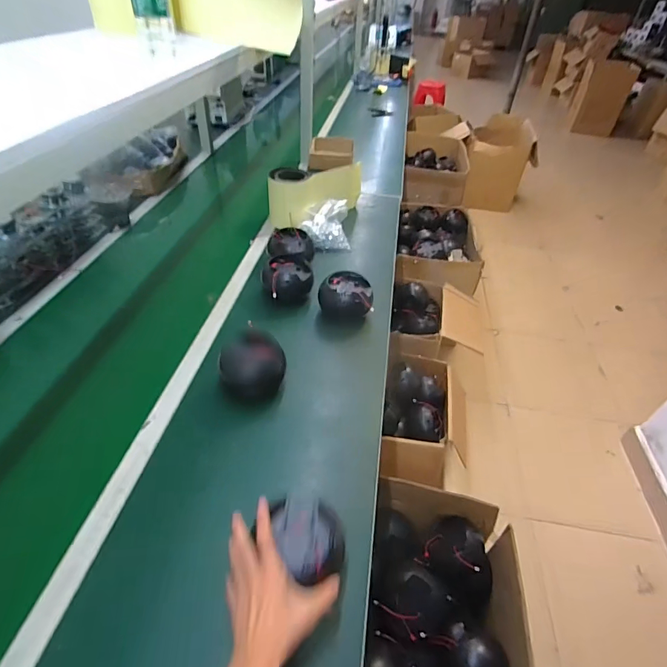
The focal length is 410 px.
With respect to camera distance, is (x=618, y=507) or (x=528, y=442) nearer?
(x=618, y=507)

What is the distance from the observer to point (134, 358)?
100.5 cm

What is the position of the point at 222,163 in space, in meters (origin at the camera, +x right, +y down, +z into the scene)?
(-0.521, -0.796, 1.914)

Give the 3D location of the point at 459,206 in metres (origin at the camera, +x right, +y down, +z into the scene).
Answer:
(0.628, -0.634, 2.029)

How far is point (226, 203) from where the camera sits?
1.92m

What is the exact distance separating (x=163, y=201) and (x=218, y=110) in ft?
2.35

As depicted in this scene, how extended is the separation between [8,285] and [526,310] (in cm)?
221.9

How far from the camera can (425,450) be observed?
1.25 meters

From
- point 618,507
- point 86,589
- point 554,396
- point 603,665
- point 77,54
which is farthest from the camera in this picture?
point 554,396

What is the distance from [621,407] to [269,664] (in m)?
1.92

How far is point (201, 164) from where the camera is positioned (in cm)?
172.7

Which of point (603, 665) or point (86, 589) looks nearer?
point (86, 589)

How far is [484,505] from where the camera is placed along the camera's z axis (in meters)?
0.94

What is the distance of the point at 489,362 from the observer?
2.04m

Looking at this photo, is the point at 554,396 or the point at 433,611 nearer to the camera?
the point at 433,611

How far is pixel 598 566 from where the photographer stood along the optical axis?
1.29m

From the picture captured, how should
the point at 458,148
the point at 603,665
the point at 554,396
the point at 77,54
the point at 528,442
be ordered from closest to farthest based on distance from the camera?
the point at 77,54 → the point at 603,665 → the point at 528,442 → the point at 554,396 → the point at 458,148

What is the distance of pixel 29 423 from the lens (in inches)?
29.94

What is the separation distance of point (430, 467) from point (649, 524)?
0.84 metres

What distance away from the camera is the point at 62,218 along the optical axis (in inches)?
43.42

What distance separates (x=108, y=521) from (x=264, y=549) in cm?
29.2

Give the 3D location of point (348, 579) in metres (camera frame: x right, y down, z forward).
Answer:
(0.022, 0.354, 0.586)

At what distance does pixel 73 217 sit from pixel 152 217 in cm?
36.2
